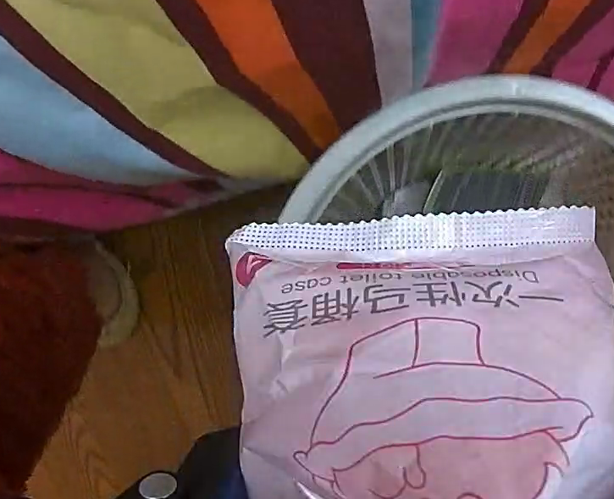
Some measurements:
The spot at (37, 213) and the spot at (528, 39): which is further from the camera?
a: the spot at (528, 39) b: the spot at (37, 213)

b: the spot at (37, 213)

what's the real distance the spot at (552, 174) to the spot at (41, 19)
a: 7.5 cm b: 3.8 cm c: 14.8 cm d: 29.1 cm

d: 29.1 cm

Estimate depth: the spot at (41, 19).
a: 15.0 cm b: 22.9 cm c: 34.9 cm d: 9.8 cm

d: 9.8 cm

